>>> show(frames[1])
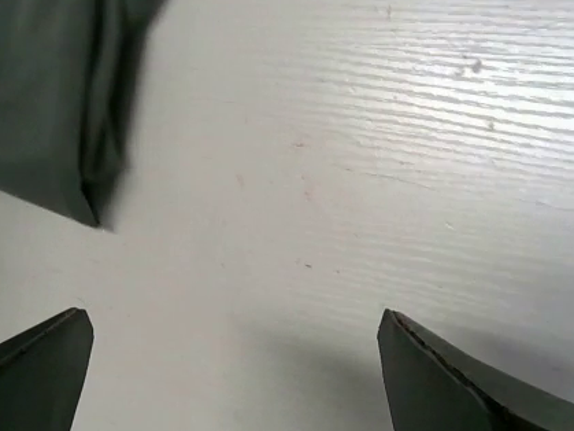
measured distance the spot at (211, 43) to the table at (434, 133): 11.3 centimeters.
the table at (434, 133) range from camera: 21.2 centimeters.
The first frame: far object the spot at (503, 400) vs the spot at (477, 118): The spot at (477, 118).
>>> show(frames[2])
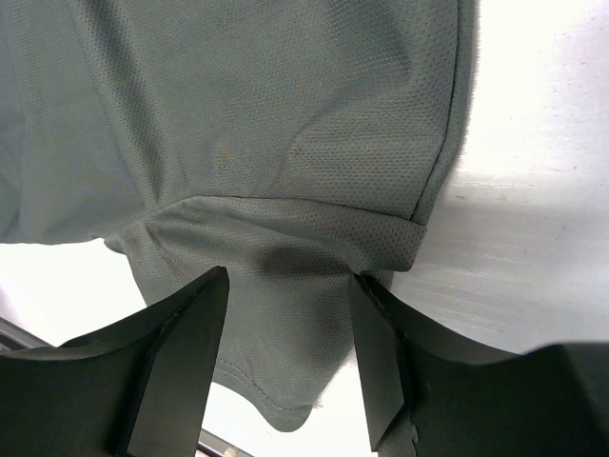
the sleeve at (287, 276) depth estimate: 16.1 centimeters.
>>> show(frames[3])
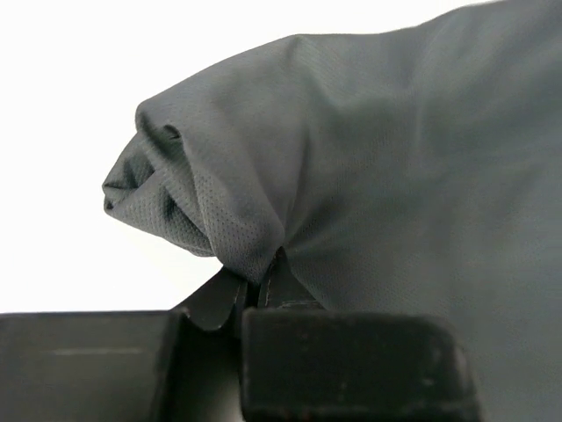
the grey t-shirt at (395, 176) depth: 14.5 centimeters.
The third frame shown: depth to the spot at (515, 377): 15.4 centimeters.
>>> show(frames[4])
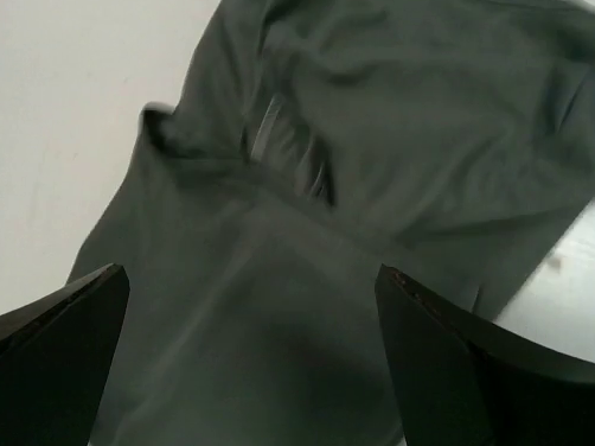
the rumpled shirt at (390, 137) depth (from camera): 25.0 centimeters.
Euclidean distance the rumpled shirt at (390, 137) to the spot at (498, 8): 8.1 centimeters.
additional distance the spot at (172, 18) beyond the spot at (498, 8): 7.7 centimeters.
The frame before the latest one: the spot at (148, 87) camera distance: 18.0 centimeters.
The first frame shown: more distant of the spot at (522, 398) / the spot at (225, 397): The spot at (225, 397).
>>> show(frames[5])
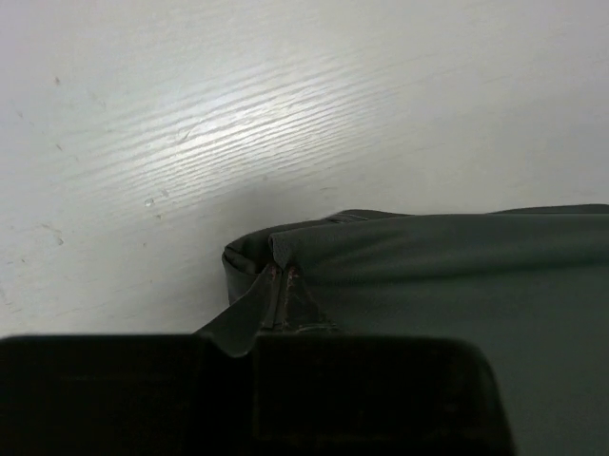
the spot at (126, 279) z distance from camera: 16.8 centimeters.
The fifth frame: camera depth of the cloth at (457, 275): 18.9 centimeters.
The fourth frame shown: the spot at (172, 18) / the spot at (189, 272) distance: 17.4 centimeters.
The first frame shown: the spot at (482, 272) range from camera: 20.4 centimeters.
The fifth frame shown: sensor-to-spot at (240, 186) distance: 16.9 centimeters.
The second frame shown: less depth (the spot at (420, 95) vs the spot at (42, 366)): The spot at (42, 366).
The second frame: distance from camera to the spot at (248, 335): 19.9 centimeters.
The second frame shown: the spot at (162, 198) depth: 18.4 centimeters.
